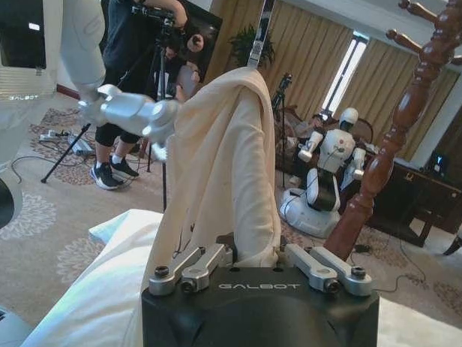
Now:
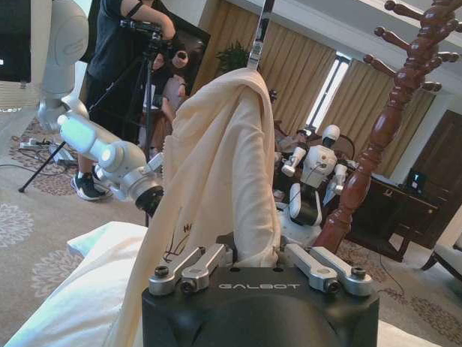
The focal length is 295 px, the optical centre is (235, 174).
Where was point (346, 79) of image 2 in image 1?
[364, 60]
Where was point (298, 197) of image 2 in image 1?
[316, 182]
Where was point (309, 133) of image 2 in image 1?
[325, 117]
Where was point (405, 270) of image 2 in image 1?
[427, 256]
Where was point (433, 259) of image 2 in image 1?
[456, 244]
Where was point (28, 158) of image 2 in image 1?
[48, 150]
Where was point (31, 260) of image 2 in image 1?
[56, 247]
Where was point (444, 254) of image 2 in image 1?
out of view
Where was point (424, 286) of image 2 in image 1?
[446, 271]
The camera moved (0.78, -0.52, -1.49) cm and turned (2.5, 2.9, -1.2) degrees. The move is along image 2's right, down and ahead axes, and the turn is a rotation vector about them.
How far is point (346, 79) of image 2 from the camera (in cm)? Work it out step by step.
Match in image 1: (364, 60)
Lens distortion: small
With the camera's turn undone = (364, 60) rotated by (-2.5, -2.9, 1.2) degrees = (347, 79)
Parallax in x = 347 − 346 = 1 px, too small to triangulate
Depth by eye ≈ 474.3 cm
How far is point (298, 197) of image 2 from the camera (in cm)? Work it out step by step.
Match in image 1: (316, 182)
Lens distortion: small
With the camera's turn undone = (316, 182) rotated by (-2.5, -2.9, 1.2) degrees = (300, 196)
Parallax in x = 300 − 298 = 2 px, too small to triangulate
Depth by eye ≈ 262.2 cm
